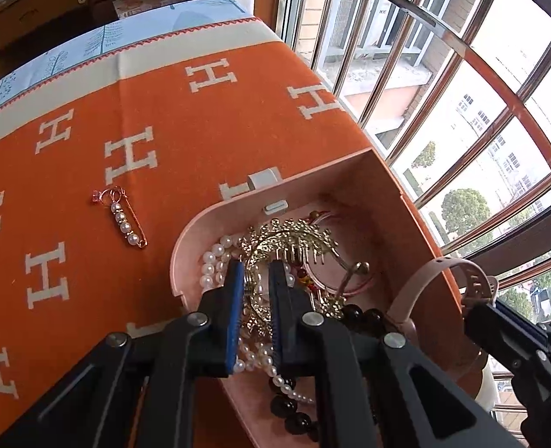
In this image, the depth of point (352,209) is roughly 0.183 m.
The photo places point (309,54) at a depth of 0.735 m.
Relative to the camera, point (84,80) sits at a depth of 0.214 m.
